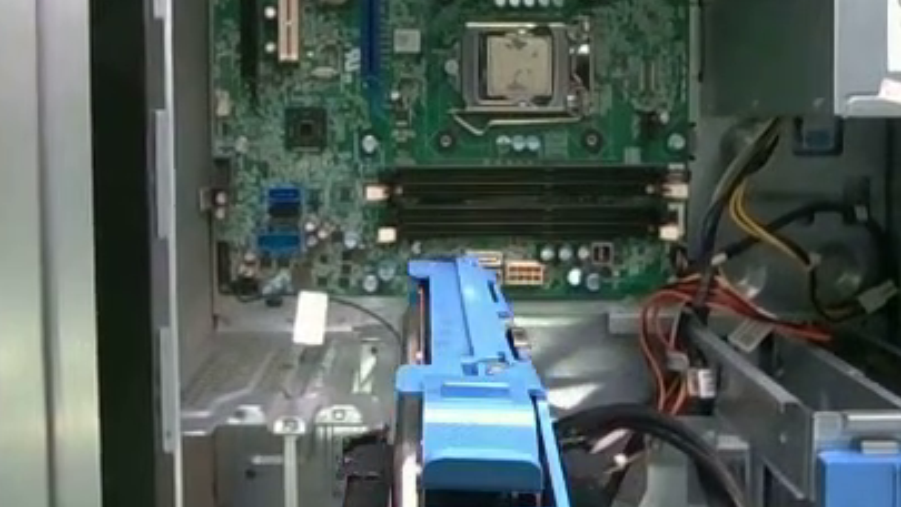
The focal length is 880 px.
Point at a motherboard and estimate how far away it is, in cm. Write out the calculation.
Position in the image: (454, 72)
Opposite edges: (214, 54), (688, 48)
Apparent span = √((688 − 214)² + (54 − 48)²) = 474 px
Real span ≈ 24.4 cm
Depth = focal length × real span ÷ apparent span = 880 × 24.4 ÷ 474 = 45.3 cm
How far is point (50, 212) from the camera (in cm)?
47.9
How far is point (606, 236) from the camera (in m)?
0.451
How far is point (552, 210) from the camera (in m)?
0.450
